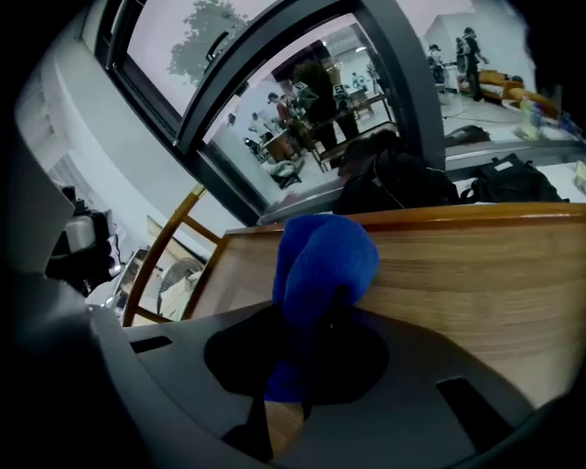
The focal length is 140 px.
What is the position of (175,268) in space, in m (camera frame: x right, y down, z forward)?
(-0.821, 0.234, 0.723)

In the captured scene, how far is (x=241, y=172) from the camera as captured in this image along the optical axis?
0.82 meters

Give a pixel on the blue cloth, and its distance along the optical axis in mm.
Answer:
[320,261], 83 mm

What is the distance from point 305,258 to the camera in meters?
0.09

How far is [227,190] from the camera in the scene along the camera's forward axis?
0.73 metres

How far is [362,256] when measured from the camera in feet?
0.28

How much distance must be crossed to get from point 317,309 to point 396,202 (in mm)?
378

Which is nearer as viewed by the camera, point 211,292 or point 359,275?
point 359,275

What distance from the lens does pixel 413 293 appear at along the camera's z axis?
0.07 meters

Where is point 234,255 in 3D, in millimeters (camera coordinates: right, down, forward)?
(-126, 42, 255)

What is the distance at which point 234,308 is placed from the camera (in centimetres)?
16.9

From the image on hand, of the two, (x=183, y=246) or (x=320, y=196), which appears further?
(x=183, y=246)

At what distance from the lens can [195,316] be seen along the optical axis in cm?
21.8

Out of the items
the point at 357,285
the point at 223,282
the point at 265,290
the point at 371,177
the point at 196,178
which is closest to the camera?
the point at 357,285

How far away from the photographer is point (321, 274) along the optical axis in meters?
0.08

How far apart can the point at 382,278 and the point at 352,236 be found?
0.129 ft

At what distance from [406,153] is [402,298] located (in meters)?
0.41

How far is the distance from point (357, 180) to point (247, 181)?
0.73 metres
